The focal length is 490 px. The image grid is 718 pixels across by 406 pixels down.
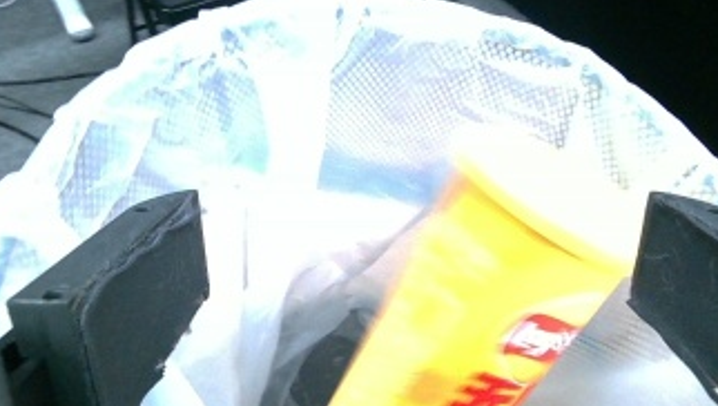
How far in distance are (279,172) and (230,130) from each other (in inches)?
1.36

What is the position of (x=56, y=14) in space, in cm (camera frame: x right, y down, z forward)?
(-99.7, -62.3, 161.4)

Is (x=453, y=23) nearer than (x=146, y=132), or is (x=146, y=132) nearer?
(x=146, y=132)

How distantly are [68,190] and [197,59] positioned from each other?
7.0 cm

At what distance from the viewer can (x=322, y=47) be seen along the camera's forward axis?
0.683 ft

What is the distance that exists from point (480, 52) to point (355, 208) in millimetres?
106

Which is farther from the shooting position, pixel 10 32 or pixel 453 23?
pixel 10 32

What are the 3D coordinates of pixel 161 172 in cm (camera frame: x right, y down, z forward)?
(-7.9, -1.2, 19.8)

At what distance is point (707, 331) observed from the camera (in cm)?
7.5

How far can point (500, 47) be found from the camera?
19.9cm

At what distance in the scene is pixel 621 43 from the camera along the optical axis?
0.68m

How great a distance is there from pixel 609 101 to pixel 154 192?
7.18 inches

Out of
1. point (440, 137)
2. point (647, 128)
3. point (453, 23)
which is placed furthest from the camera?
point (440, 137)

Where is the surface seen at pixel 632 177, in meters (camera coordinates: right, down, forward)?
(0.106, -0.010, 0.182)

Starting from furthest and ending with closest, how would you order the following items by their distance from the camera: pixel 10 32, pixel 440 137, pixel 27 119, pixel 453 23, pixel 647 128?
pixel 10 32 > pixel 27 119 > pixel 440 137 > pixel 453 23 > pixel 647 128

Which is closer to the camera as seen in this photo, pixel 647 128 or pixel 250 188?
pixel 647 128

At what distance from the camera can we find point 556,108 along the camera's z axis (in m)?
0.20

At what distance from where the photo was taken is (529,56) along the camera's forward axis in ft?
0.64

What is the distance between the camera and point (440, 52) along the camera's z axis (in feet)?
0.68

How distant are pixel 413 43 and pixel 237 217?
0.12 metres

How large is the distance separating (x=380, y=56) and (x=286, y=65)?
1.62 inches

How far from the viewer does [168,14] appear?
1.04m

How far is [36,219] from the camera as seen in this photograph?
139 millimetres
